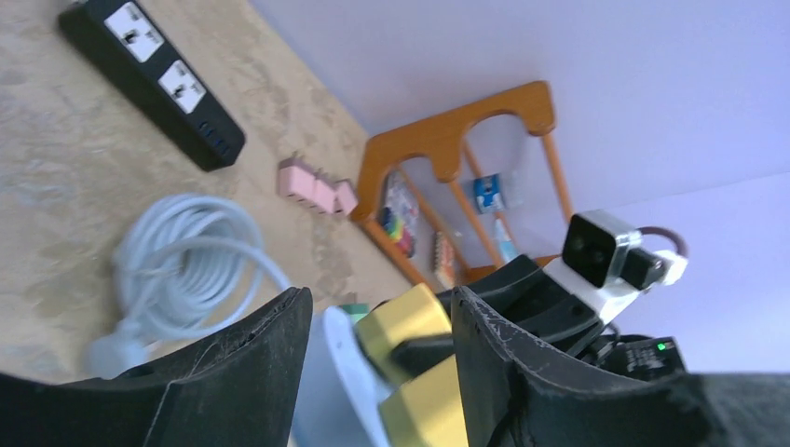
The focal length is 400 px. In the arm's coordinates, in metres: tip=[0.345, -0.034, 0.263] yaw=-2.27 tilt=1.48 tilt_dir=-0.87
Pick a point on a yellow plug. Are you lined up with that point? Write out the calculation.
Yellow plug: at (410, 321)
Where the gripper would land if it went straight down: (32, 362)
Offset right in the picture ≈ 0.060 m
Offset up in the picture ≈ 0.010 m
Picture right, in the arm's axes = (cos(yaw), sin(yaw)) = (cos(-2.27), sin(-2.27)) = (-0.644, -0.765)
Picture up, in the arm's axes = (-sin(yaw), cos(yaw)) = (0.765, -0.644)
Move = offset right × picture right + offset up × picture up = 0.060 × (-0.644, -0.765) + 0.010 × (0.765, -0.644) = (-0.031, -0.052) m
Target = tip + move = (0.345, -0.034) + (-0.031, -0.052) = (0.314, -0.086) m
Length of the move = √((-0.031)² + (-0.052)²) = 0.061 m
Lined up (within 0.02 m)? 0.061 ≥ 0.02, so no
